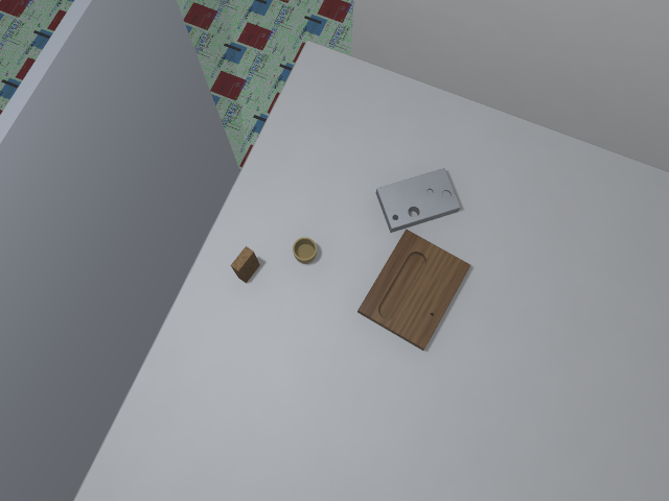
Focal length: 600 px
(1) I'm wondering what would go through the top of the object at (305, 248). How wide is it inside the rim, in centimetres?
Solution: Roughly 3 cm
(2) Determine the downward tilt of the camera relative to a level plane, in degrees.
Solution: Roughly 74 deg
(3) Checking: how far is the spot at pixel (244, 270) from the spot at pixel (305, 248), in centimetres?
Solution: Roughly 9 cm
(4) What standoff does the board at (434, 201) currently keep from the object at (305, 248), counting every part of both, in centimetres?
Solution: Roughly 10 cm
